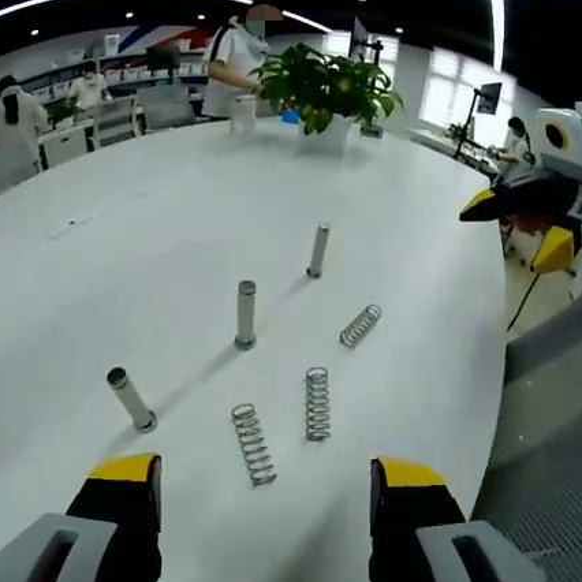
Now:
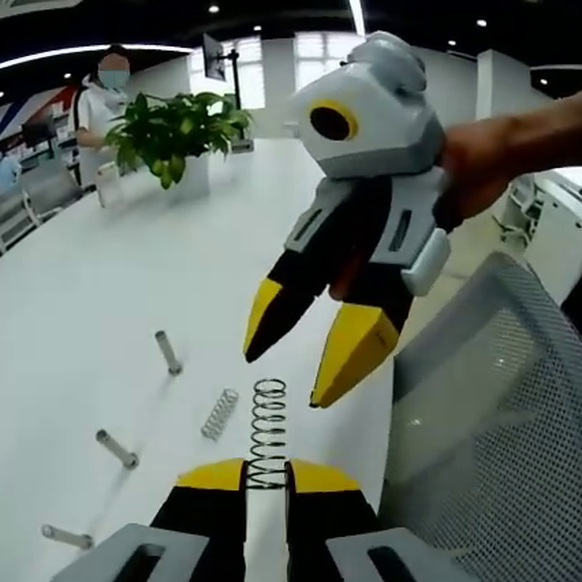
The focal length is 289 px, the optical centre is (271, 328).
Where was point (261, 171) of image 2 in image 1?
[393, 157]
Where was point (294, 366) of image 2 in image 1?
[428, 315]
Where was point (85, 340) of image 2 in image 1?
[206, 224]
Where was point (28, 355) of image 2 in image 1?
[129, 221]
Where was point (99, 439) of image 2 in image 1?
[240, 291]
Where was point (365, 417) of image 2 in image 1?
[484, 383]
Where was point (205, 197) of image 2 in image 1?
[338, 157]
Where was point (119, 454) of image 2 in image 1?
[244, 325]
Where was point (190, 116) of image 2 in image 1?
[350, 78]
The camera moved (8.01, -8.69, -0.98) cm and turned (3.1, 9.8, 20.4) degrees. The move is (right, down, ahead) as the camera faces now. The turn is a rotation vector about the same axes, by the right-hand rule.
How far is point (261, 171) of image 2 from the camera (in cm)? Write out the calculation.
In image 1: (393, 157)
Lens distortion: too large to triangulate
Depth by eye ≈ 88.8 cm
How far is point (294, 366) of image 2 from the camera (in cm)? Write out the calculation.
In image 1: (428, 315)
Lens distortion: too large to triangulate
Depth by eye ≈ 30.4 cm
